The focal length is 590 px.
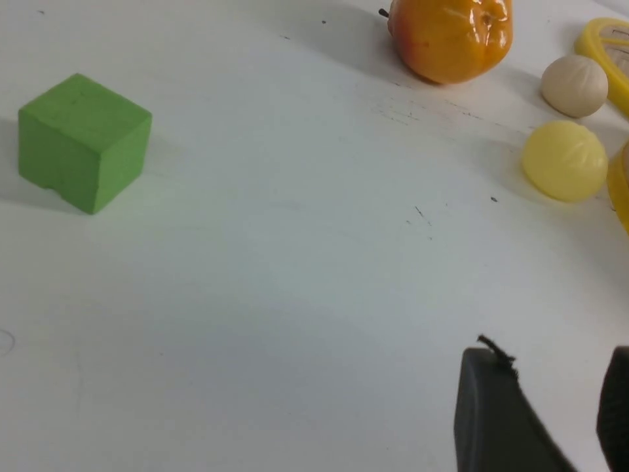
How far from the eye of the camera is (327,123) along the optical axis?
342mm

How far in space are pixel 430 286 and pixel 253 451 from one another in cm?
12.3

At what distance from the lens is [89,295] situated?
8.46 inches

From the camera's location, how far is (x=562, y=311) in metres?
0.304

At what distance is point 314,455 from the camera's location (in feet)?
0.670

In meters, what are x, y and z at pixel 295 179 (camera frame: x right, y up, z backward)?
(-0.010, 0.028, -0.299)

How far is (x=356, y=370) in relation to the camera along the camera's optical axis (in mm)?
234

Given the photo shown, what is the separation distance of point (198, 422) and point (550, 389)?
15.9cm

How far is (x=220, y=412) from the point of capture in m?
0.202

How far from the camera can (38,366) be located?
0.191 metres

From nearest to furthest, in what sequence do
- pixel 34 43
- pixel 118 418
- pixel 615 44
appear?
1. pixel 118 418
2. pixel 34 43
3. pixel 615 44

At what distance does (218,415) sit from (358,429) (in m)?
0.052

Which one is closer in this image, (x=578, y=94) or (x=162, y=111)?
(x=162, y=111)

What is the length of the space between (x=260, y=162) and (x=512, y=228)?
0.150m

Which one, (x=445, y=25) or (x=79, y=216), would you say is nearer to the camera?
(x=79, y=216)

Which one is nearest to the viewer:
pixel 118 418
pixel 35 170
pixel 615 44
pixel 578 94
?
pixel 118 418

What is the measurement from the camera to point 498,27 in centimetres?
39.1

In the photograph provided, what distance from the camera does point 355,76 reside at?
15.37 inches

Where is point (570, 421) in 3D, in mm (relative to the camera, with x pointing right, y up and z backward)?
(111, -81, -255)

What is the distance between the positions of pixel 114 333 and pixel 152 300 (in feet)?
0.065

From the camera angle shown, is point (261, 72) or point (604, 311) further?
point (261, 72)

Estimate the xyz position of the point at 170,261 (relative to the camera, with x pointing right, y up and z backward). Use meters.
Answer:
(-0.058, -0.010, -0.238)

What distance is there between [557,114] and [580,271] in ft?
0.584
